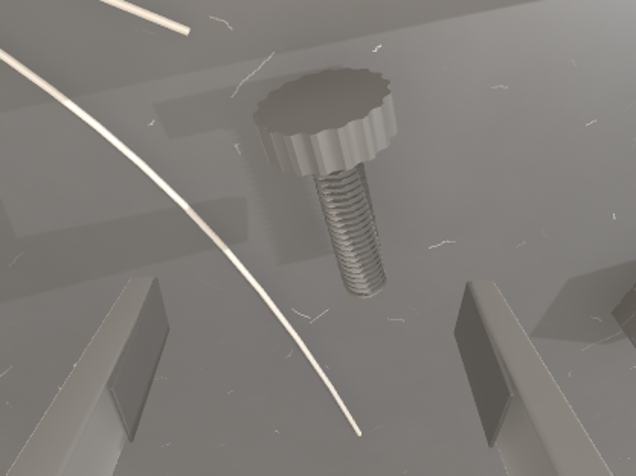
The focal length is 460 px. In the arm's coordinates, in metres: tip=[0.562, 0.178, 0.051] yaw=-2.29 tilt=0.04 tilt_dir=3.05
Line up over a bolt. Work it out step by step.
Bolt: pixel (330, 139)
Going straight down, the gripper lands at: (308, 177)
Error right in the picture: about 0.006 m
Error up in the picture: about 0.046 m
Picture right, in the arm's axes = (cos(yaw), sin(yaw)) = (cos(-2.29), sin(-2.29)) = (-0.659, -0.752)
Picture up, in the arm's axes = (-sin(yaw), cos(yaw)) = (0.752, -0.659)
Move = error right * picture right + error up * picture up = 0.006 * (-0.659, -0.752) + 0.046 * (0.752, -0.659) = (0.031, -0.035) m
Target = tip + move = (0.562, 0.178) + (0.031, -0.035) = (0.593, 0.143) m
Length of the move = sqrt(0.031^2 + (-0.035)^2) = 0.047 m
Lined up before the move (within 0.02 m)? 0.047 >= 0.02, so no
